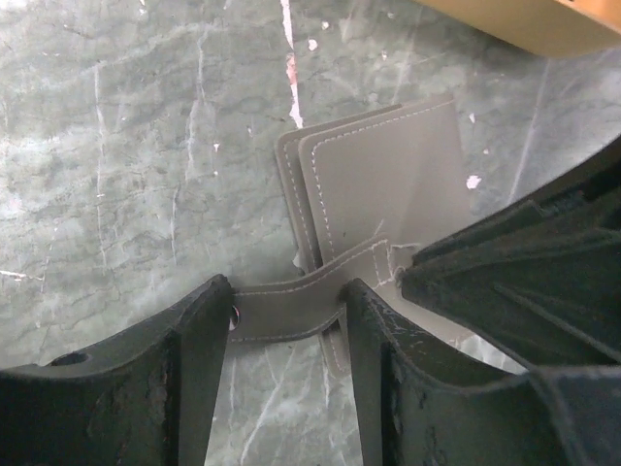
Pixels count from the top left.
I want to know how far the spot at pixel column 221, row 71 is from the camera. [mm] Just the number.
145
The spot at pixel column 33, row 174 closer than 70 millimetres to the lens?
No.
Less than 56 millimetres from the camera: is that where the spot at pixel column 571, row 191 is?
No.
